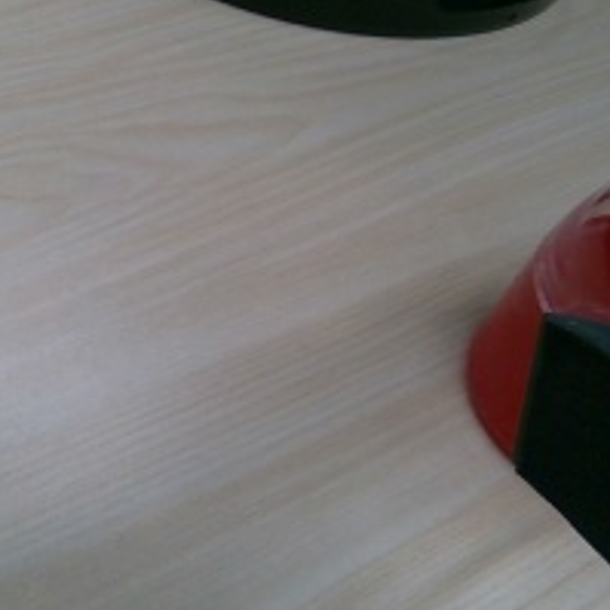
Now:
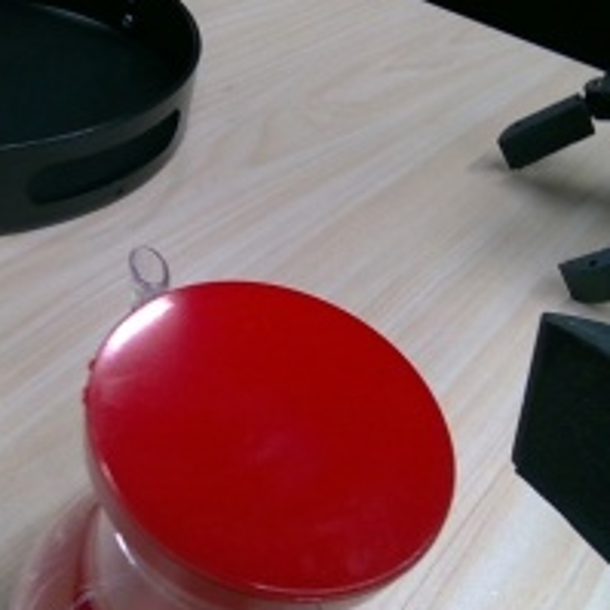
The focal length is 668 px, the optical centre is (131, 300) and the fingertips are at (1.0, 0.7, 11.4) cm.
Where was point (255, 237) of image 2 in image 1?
out of view
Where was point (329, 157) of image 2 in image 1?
out of view
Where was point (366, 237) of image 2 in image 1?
out of view
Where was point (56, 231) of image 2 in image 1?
[448, 42]
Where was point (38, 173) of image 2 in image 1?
out of view
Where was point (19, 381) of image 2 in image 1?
[429, 153]
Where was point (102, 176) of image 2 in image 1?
out of view
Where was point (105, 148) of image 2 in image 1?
out of view
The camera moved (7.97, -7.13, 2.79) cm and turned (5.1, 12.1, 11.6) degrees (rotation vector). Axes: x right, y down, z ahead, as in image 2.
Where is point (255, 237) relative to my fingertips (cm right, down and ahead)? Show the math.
Same point in image 1: out of view, so can't triangulate
Estimated depth ≈ 29.0 cm
Right of the camera = (x - centre x) · depth / focal length = (255 - 131) · 29.0 / 668 = 5.4 cm
Down from the camera = (y - centre y) · depth / focal length = (237 - 300) · 29.0 / 668 = -2.7 cm
Offset = (right, down, depth) - fingertips = (5.4, -2.7, 29.0) - (1.0, 0.7, 11.4) = (4.4, -3.4, 17.6) cm
Between the fingers? no
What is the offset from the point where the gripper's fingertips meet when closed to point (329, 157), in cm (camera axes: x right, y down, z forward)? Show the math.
Same point in image 1: out of view, so can't triangulate
Estimated depth ≈ 34.2 cm
Right of the camera = (x - centre x) · depth / focal length = (329 - 131) · 34.2 / 668 = 10.1 cm
Down from the camera = (y - centre y) · depth / focal length = (157 - 300) · 34.2 / 668 = -7.3 cm
Offset = (right, down, depth) - fingertips = (10.1, -7.3, 34.2) - (1.0, 0.7, 11.4) = (9.1, -8.0, 22.8) cm
Between the fingers? no
